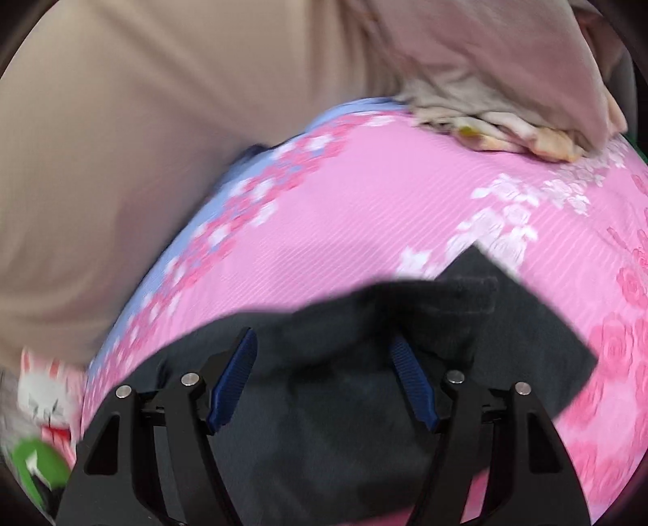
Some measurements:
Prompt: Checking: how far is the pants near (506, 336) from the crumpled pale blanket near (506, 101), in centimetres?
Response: My estimate is 27.0 centimetres.

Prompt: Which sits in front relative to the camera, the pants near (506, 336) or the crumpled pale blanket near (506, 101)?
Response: The pants is the nearer one.

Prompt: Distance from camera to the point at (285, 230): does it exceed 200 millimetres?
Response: yes

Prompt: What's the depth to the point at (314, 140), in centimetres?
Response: Roughly 33.0 centimetres from the viewpoint.

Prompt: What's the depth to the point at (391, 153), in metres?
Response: The camera is 0.236 metres from the point at (391, 153).

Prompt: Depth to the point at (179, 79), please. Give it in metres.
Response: Somewhere near 0.235 metres.

